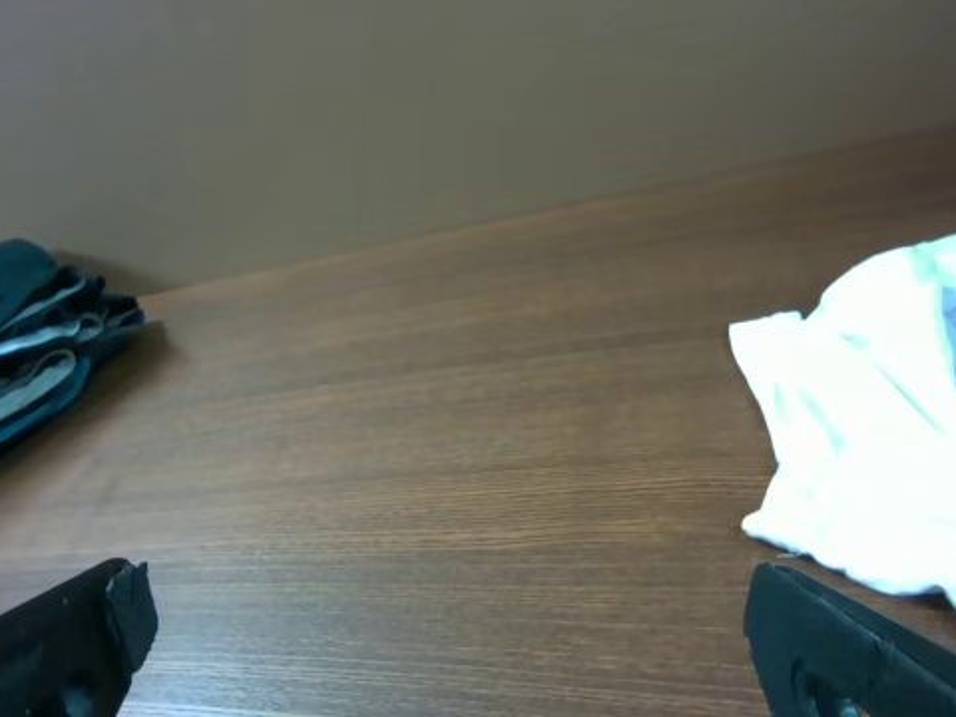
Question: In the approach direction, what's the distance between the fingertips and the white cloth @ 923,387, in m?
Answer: 0.177 metres

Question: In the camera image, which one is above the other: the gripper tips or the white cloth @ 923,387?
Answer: The white cloth @ 923,387

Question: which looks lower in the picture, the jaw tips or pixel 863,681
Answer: Pixel 863,681

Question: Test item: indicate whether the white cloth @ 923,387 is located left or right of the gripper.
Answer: Right

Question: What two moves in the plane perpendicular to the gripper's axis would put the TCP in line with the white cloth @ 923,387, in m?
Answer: Right: 0.204 metres and down: 0.056 metres

